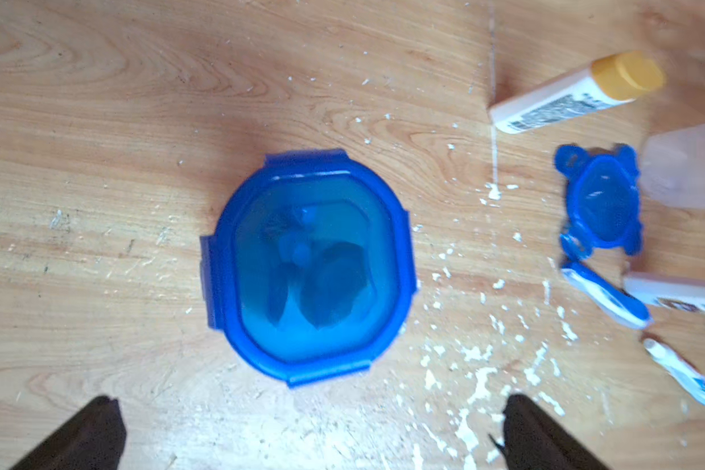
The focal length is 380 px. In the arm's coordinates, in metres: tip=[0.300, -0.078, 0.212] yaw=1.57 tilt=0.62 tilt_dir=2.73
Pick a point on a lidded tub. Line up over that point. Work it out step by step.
Lidded tub: at (309, 264)
Where the gripper would land: (274, 353)
Offset right in the image ≈ 0.014 m
Offset up in the image ≈ 0.031 m
Image right, in the arm's axes = (cos(yaw), sin(yaw)) = (cos(1.57), sin(1.57)) = (0.001, 1.000)
Image up, in the arm's axes = (-sin(yaw), cos(yaw)) = (-1.000, 0.001)
Move = offset right × image right + offset up × image up = 0.014 × (0.001, 1.000) + 0.031 × (-1.000, 0.001) = (-0.031, 0.014) m
Target = tip + move = (0.300, -0.078) + (-0.031, 0.014) = (0.269, -0.064) m
Length of the move = √((-0.031)² + 0.014²) = 0.034 m
Lined up before the move (within 0.02 m)? 0.034 ≥ 0.02, so no
